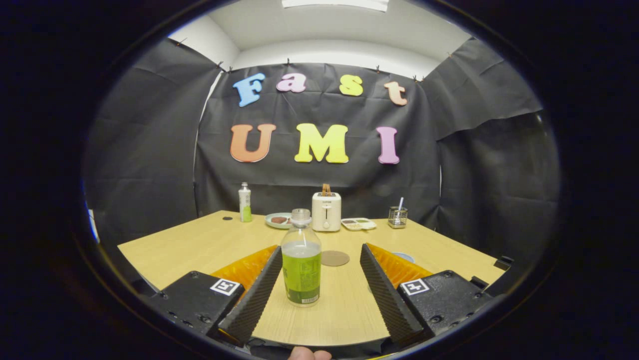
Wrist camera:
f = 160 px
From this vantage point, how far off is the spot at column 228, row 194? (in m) 0.88m, roughly.
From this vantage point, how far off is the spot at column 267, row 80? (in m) 0.93m, roughly.
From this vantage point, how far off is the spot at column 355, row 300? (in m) 0.21m, roughly.
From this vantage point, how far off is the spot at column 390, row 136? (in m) 0.98m, roughly.
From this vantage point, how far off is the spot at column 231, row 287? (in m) 0.06m, roughly.
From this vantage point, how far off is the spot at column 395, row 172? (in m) 0.99m, roughly.
